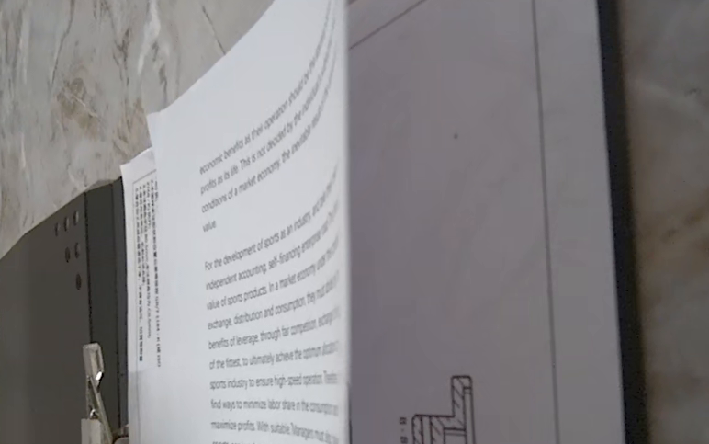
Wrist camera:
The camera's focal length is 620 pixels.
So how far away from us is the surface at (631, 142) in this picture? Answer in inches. Approx. 4.4 in.
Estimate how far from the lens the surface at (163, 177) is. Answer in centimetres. Approx. 24.2 cm.
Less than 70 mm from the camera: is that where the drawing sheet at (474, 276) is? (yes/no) No.
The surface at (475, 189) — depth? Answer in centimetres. Approx. 13.3 cm.
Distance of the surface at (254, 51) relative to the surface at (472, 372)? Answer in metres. Approx. 0.123 m.
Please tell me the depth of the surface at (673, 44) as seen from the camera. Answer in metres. Approx. 0.109 m.
